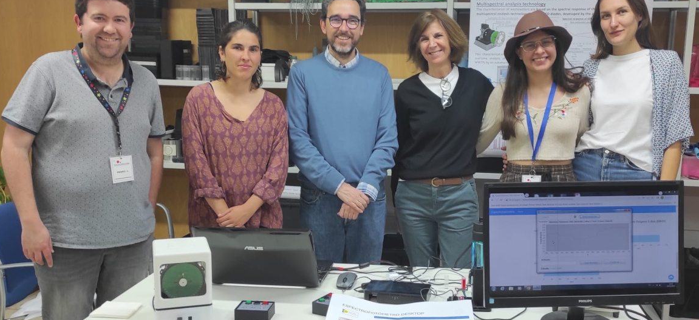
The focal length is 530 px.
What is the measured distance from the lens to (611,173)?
7.37ft

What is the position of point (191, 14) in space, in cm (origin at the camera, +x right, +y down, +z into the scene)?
(-113, -104, 379)

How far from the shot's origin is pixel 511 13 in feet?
10.6

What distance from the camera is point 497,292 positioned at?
57.2 inches

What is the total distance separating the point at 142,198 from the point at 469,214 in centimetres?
143

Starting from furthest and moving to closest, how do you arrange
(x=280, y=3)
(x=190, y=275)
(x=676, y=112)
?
(x=280, y=3) → (x=676, y=112) → (x=190, y=275)

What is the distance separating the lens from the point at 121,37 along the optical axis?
2.04m

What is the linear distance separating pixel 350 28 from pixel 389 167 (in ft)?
2.19

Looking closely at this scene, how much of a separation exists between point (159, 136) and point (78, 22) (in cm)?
55

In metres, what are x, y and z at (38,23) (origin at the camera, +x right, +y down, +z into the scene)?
(-2.31, -1.01, 3.92)

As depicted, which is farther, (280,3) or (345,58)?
(280,3)

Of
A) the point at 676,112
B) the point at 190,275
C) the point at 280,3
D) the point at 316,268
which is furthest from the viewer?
the point at 280,3

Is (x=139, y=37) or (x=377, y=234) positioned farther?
(x=139, y=37)

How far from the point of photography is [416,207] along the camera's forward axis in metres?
2.49

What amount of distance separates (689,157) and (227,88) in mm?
2653

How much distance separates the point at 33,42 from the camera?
13.0 ft

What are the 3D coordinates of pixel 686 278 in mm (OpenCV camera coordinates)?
(1900, 668, 2999)

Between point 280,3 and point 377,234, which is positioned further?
point 280,3

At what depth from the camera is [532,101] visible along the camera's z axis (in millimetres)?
2329

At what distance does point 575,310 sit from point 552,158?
915 millimetres

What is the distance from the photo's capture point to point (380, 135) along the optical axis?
248 cm

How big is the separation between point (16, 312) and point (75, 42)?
1941 mm

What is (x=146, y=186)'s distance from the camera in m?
2.14
